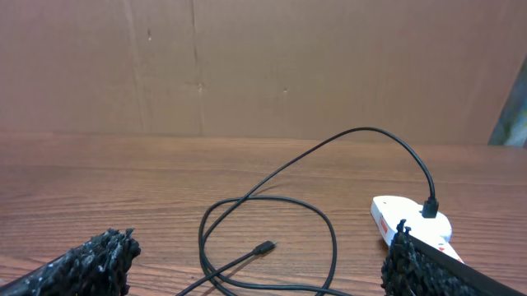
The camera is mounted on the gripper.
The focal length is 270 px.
<question>How far are the gripper fingertips from the black connector at pixel (431, 206)? Answer in centimetres. Roughly is fine. Tell me briefly.</question>
<answer>Close to 27 cm.</answer>
<question>So how far away from us is the white adapter at pixel (394, 209) in this picture? Answer in centimetres. Roughly is fine. Tell me briefly.</question>
<answer>Maybe 33 cm.</answer>
<question>Looking at the gripper, is the white adapter at pixel (394, 209) off to its left or its right? Tell me briefly.</question>
<answer>Right, as far as I can tell.</answer>
